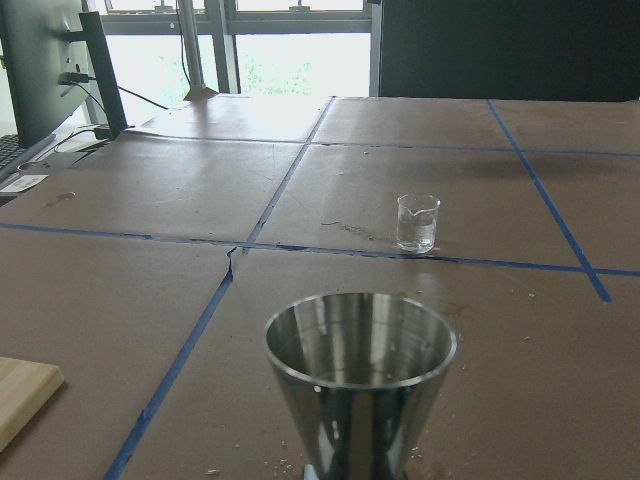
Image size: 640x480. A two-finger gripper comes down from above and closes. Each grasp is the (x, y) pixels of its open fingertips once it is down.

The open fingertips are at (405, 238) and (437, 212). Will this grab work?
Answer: Yes

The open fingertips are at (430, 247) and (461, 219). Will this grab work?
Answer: No

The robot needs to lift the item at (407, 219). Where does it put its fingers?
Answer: [[387, 220], [445, 225]]

